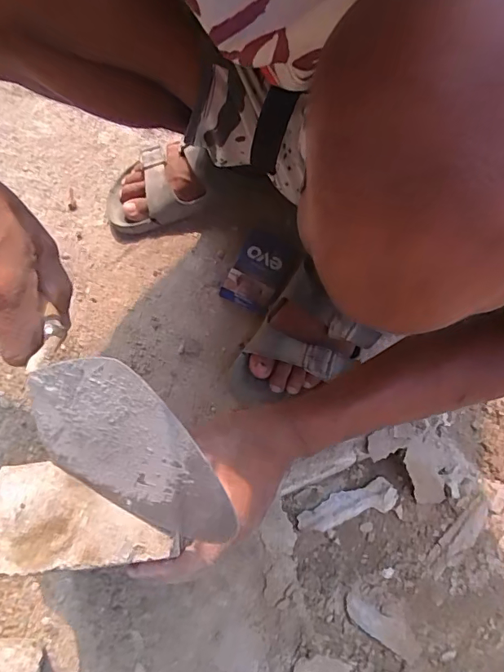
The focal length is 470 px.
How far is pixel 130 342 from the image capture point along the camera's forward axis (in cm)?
54.1

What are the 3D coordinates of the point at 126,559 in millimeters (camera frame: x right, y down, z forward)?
(-72, 128, 269)

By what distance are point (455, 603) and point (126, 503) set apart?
0.425 m

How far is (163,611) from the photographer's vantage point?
0.439 m

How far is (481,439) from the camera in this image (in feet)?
1.906

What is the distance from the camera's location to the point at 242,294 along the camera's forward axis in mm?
554

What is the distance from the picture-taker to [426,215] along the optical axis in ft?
0.462

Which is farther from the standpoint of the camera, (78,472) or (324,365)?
(324,365)

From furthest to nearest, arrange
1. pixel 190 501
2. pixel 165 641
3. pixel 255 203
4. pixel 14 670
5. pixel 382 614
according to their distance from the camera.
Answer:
pixel 255 203
pixel 382 614
pixel 165 641
pixel 14 670
pixel 190 501

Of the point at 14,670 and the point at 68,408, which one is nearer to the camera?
the point at 68,408

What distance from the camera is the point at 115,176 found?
632 mm

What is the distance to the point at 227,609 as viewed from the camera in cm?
44.5

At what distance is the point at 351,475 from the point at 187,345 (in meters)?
0.247

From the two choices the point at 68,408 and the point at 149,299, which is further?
the point at 149,299

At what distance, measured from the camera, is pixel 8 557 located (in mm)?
261

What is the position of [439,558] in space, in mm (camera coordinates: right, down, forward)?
(209, 248, 524)

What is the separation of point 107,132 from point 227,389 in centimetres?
40.8

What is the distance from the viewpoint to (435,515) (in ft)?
1.785

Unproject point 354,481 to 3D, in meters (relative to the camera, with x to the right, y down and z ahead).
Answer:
(0.121, 0.172, 0.555)

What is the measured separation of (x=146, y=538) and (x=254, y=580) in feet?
0.744

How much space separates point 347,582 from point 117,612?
0.791 feet

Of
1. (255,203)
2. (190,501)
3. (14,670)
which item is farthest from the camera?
(255,203)

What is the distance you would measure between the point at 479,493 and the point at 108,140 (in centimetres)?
66.1
